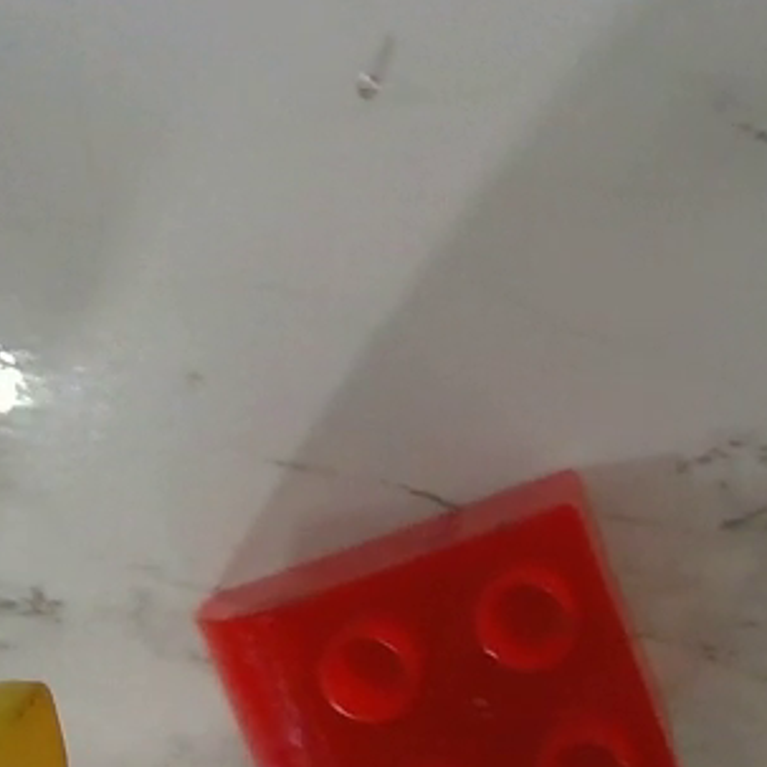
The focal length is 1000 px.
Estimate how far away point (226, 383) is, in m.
0.12
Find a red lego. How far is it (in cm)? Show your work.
Location: (436, 684)
Opposite edges: (257, 761), (626, 634)
Size in pixels = √((626 - 257)² + (761 - 634)²) = 390 px
True size ≈ 4.1 cm
Depth = focal length · true size / size in pixels = 1000 · 4.1 / 390 = 10.5 cm
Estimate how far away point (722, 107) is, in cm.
10.9
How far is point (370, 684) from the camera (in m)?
0.10
